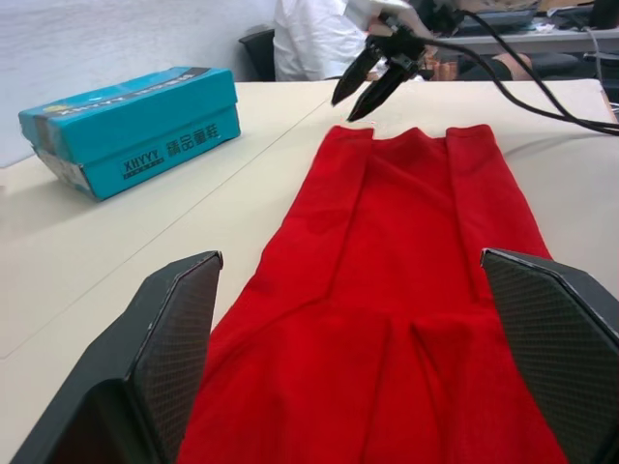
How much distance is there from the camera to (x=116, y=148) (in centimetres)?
40.5

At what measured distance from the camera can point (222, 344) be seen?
0.722 feet

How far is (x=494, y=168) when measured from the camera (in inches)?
13.86

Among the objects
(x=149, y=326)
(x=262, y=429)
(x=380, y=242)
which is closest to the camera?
(x=149, y=326)

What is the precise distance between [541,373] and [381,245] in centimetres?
21.1

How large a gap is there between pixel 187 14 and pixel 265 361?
841mm

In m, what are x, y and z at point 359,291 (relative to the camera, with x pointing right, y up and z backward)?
(0.032, -0.039, -0.248)

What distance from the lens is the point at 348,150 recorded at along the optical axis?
43.4 centimetres

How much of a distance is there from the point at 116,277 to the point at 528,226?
0.319 m

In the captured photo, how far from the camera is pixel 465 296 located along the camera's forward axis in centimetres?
23.2

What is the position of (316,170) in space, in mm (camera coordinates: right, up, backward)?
(8, 64, -406)

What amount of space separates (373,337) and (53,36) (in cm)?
68.3

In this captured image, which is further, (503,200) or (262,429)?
(503,200)

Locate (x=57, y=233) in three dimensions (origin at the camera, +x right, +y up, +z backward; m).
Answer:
(-0.252, -0.003, -0.378)

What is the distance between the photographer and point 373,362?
0.651 ft

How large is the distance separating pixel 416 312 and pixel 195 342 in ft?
0.564

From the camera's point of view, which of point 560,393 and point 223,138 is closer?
point 560,393

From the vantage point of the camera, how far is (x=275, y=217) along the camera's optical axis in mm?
351

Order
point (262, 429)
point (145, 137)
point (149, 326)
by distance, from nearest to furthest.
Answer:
1. point (149, 326)
2. point (262, 429)
3. point (145, 137)

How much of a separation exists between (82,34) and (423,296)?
0.702 m

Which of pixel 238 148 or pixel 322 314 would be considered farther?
pixel 238 148

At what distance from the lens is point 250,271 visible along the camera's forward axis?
288 mm

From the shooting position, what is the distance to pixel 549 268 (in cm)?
7.6
